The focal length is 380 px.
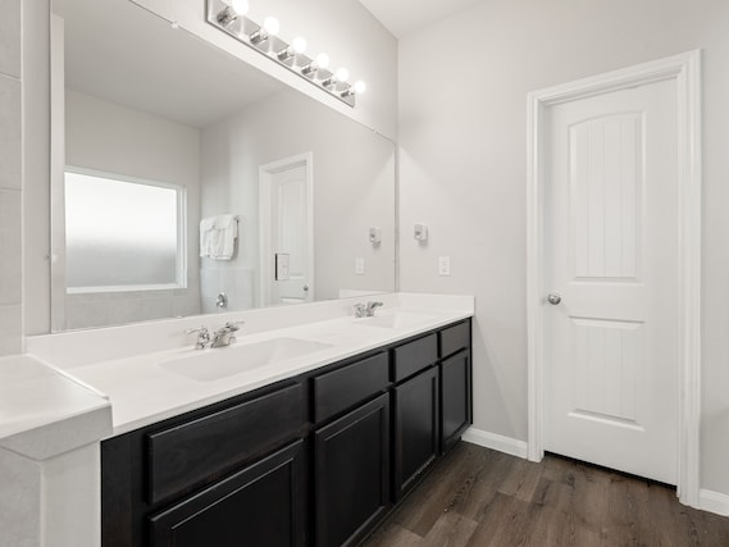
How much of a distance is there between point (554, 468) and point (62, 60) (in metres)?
2.69

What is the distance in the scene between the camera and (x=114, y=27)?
1.25 meters

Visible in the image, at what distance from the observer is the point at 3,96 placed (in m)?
0.99

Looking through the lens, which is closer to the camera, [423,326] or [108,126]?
[108,126]

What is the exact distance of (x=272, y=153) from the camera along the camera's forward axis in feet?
5.88

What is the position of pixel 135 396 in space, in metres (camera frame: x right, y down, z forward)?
(-0.52, 0.28, 0.88)

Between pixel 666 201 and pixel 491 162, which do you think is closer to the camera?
pixel 666 201

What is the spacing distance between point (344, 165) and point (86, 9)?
1.31 metres

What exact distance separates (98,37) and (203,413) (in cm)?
120

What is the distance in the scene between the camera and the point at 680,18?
170cm

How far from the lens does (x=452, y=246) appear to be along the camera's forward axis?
237 cm

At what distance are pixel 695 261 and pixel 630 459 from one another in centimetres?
104

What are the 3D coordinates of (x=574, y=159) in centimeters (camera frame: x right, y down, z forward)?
(114, -62, 204)

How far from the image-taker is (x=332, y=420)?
4.13 ft

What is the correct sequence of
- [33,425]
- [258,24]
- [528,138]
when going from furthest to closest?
1. [528,138]
2. [258,24]
3. [33,425]

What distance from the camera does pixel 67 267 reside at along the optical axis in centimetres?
114

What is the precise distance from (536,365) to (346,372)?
129cm

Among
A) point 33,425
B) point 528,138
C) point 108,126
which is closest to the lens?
point 33,425

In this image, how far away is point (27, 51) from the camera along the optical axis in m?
1.07

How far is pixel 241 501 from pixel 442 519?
105 cm

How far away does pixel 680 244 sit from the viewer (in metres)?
1.71

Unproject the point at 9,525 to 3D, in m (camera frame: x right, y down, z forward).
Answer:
(-0.51, 0.36, 0.56)

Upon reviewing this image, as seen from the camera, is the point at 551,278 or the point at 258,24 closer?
the point at 258,24
